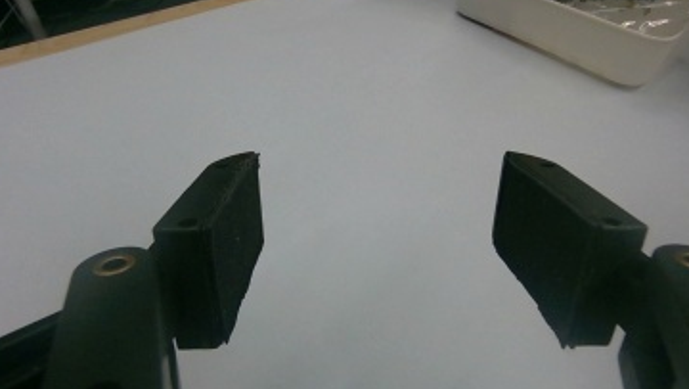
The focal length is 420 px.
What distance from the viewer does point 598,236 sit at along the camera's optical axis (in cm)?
7.4

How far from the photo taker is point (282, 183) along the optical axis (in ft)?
0.880

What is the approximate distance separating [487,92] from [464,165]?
105 millimetres

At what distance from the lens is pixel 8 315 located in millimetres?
197

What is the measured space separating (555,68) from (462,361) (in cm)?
32.7

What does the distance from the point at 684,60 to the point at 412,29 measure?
28.8 centimetres

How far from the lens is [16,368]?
6.3 centimetres

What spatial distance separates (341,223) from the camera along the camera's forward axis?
0.248 metres

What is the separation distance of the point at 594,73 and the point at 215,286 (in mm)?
432

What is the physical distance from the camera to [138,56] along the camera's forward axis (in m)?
0.369

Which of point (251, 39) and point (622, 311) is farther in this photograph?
point (251, 39)

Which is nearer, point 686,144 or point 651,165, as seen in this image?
point 651,165

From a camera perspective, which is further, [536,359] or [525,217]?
[536,359]

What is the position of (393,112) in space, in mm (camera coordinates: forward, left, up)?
(331, -39, 65)

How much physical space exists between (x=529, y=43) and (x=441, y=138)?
0.649 feet

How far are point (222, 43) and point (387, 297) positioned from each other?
0.299 m

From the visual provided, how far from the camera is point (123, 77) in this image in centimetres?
34.4

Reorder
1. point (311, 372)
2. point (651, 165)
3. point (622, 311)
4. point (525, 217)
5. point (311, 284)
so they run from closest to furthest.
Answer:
1. point (622, 311)
2. point (525, 217)
3. point (311, 372)
4. point (311, 284)
5. point (651, 165)

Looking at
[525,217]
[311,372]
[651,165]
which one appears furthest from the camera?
[651,165]

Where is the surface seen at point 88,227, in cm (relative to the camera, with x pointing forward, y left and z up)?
(23.6, 14.4, -1.8)

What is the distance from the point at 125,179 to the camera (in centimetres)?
26.3

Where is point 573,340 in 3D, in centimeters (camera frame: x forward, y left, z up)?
(8.2, -4.6, -3.0)

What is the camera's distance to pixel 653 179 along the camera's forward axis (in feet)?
0.959
